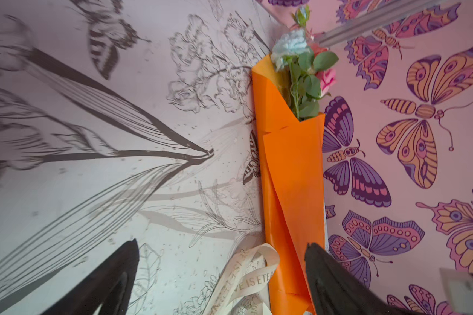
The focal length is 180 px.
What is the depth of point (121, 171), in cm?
17.2
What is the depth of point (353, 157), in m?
0.569
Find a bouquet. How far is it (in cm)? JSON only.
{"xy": [304, 61], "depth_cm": 38.3}
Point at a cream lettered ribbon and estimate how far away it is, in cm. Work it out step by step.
Pixel: (237, 284)
Edge pixels: (222, 272), (257, 292)
Apparent span = √((257 - 222)² + (292 - 272)²) = 40 px
Physical span ≈ 5.5 cm
Distance from the camera = focal length × physical span / apparent span = 180 × 5.5 / 40 = 24.8 cm
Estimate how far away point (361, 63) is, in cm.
54.7
